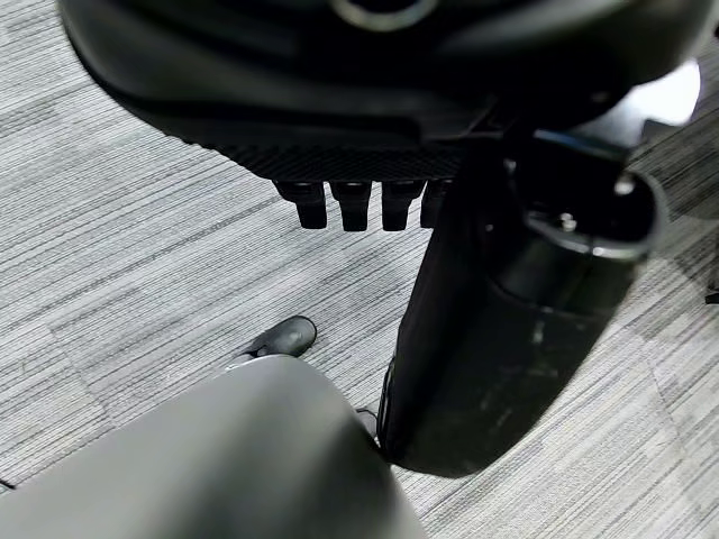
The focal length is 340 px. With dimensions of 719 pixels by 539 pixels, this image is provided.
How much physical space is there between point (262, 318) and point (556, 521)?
74.0 centimetres

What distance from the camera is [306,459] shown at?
9.9 cm

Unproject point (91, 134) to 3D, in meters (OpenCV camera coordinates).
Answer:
(-0.455, -0.239, 0.544)

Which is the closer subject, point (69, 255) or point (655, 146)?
point (69, 255)

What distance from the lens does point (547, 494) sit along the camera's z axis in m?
0.718

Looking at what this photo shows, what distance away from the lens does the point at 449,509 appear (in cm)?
66.7

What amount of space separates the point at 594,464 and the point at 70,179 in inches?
44.52

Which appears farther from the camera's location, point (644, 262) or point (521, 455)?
point (521, 455)

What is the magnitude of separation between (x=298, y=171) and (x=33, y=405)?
27.29 inches

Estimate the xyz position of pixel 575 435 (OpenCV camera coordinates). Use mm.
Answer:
(431, 328, 739)

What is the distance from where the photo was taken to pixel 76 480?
0.075m

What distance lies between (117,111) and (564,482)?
109.6cm

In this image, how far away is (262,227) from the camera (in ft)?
1.980

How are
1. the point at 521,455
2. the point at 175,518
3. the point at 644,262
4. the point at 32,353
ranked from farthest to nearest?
1. the point at 521,455
2. the point at 32,353
3. the point at 175,518
4. the point at 644,262

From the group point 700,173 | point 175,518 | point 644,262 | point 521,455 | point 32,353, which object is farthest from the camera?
point 700,173

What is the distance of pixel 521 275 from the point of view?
0.049 m

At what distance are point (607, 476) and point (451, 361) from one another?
3.107 feet

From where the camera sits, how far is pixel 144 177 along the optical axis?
1.840 ft

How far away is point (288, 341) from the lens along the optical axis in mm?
583

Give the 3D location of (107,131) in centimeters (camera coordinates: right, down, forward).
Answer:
(-43.4, -24.4, 55.0)

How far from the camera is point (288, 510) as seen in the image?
8.4 centimetres

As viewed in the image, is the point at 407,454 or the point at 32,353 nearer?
the point at 407,454

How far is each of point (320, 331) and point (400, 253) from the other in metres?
0.212
